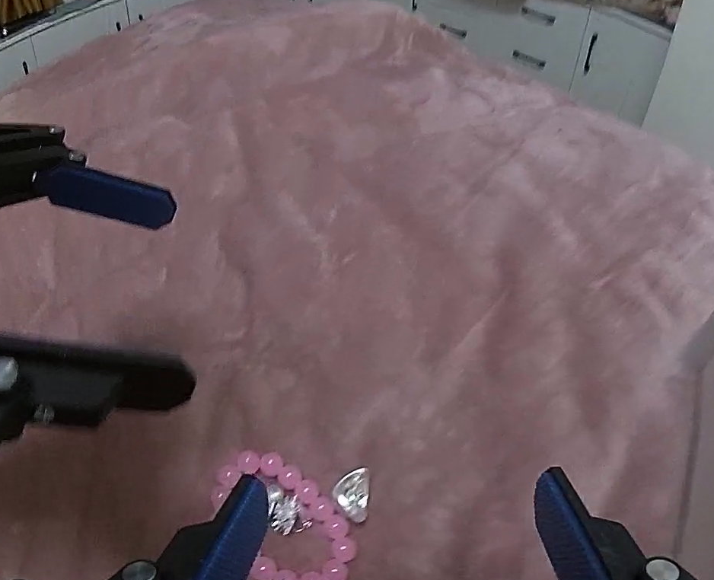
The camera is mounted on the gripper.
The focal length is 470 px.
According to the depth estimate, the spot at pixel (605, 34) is 43.4 inches from the camera.
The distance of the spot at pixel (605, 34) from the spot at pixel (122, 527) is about 60.2 inches.
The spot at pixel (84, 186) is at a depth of 6.1 inches.
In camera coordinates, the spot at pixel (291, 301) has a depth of 11.5 inches.
